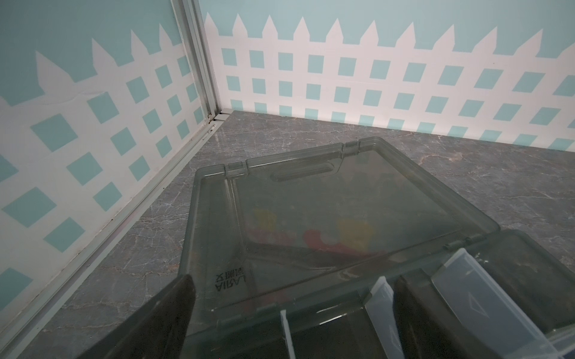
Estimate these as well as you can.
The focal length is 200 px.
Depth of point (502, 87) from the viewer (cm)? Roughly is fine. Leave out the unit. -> 35
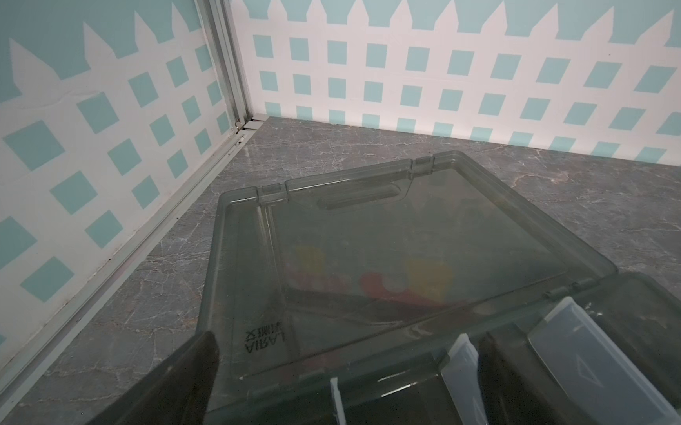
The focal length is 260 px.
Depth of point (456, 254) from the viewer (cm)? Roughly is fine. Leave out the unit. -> 25
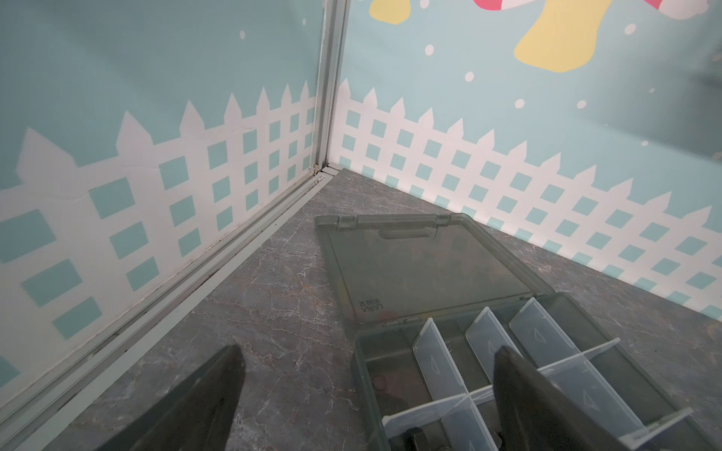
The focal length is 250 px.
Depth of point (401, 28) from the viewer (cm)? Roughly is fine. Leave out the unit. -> 45
